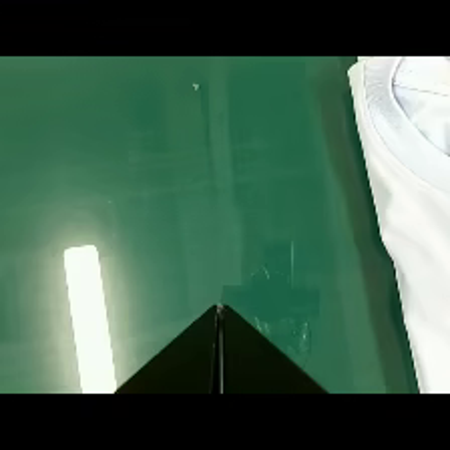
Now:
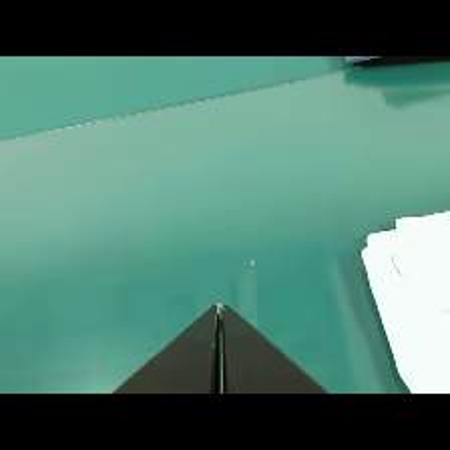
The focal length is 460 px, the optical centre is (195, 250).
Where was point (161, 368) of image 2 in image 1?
on the gripper
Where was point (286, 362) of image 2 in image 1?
on the gripper
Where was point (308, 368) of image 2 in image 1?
[259, 240]
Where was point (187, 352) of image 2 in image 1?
on the gripper
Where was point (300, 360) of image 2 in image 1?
[250, 231]
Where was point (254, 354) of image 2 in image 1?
on the gripper
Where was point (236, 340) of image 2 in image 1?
on the gripper
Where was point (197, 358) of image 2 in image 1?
on the gripper
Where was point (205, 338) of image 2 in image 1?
on the gripper
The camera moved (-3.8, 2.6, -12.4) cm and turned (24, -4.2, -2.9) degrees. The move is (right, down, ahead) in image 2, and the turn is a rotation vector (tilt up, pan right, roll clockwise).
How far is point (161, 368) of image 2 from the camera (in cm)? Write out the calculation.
Same point in image 1: it moves with the camera, so can't triangulate
Estimated depth ~ 11.5 cm
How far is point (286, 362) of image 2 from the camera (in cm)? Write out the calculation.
Same point in image 1: it moves with the camera, so can't triangulate
Estimated depth ~ 12.0 cm
